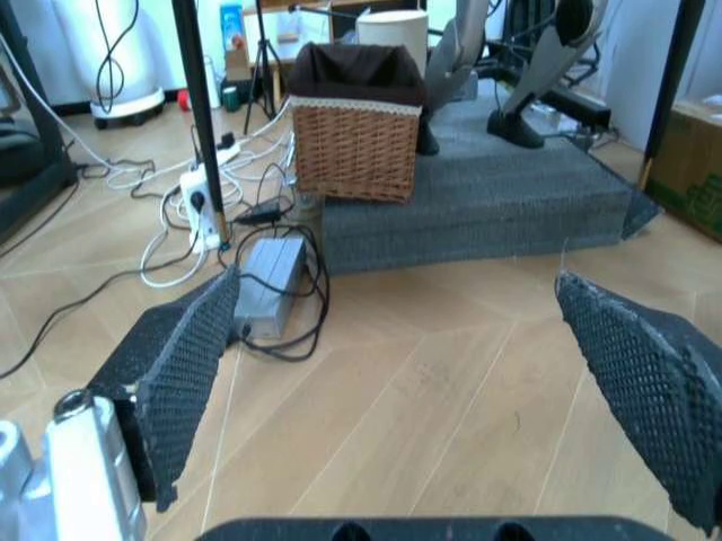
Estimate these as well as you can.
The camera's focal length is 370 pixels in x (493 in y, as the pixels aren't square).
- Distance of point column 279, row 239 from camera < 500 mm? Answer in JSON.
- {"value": false}
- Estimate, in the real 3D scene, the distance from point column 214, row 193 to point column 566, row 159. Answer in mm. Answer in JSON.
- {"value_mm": 985}
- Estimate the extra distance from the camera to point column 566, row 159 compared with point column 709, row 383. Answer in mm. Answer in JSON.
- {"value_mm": 958}
